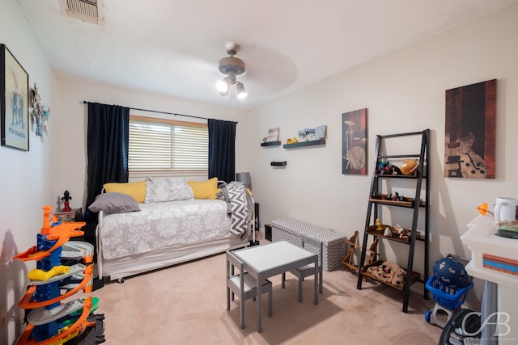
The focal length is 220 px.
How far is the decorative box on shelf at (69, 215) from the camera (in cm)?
272.5
